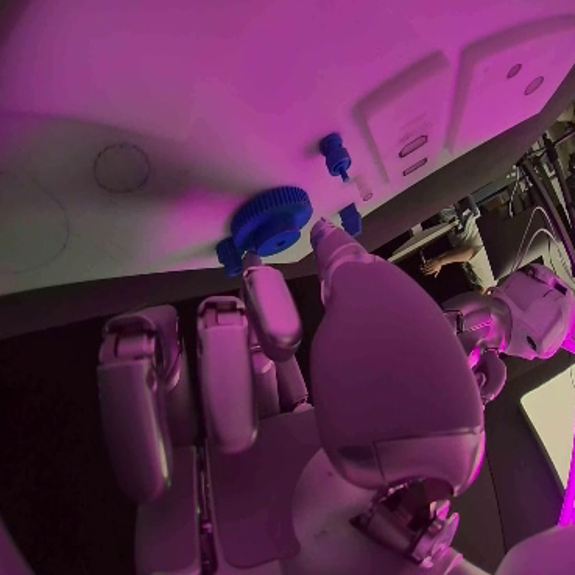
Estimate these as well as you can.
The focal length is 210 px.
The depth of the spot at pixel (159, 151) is 69 mm.
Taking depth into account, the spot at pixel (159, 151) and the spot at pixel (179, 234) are 62 mm apart.
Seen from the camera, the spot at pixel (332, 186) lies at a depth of 154 mm.
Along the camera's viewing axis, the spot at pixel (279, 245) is 158 mm out.
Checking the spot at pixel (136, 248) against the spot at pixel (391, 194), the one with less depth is the spot at pixel (136, 248).
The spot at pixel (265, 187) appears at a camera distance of 125 mm.
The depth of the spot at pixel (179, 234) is 126 mm.
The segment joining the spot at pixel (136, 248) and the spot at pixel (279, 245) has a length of 100 mm.
